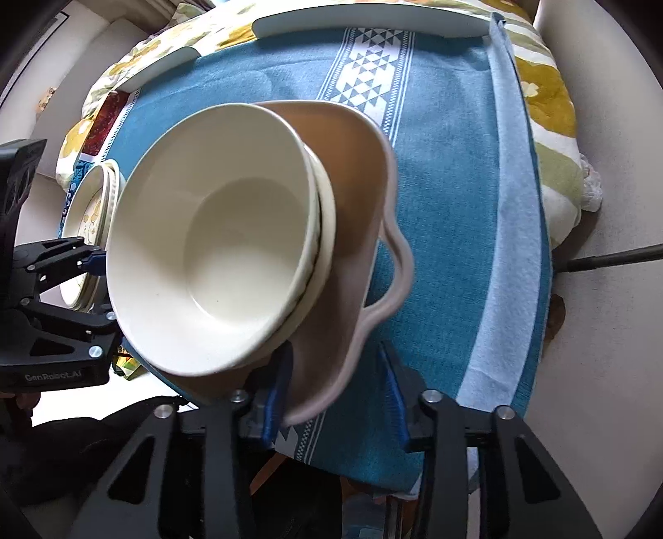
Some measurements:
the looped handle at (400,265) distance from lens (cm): 8.5
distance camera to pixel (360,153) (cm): 10.6
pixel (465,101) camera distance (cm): 14.1
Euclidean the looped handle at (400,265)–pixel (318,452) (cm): 14.1
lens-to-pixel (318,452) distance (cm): 14.7
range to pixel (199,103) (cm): 21.0
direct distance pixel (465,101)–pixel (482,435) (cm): 21.4
